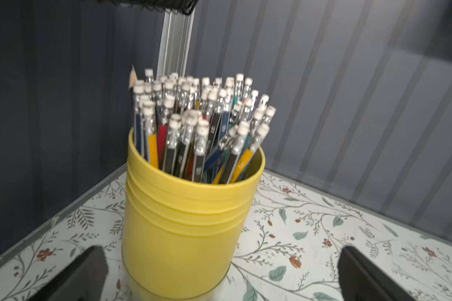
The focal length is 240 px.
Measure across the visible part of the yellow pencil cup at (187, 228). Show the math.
True span ≈ 9.4 cm
Endpoints: (124, 220), (239, 235)
Apparent span = √((239 - 124)² + (235 - 220)²) = 116 px
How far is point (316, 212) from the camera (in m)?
0.418
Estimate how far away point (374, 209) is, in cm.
49.6
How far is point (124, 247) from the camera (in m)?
0.211
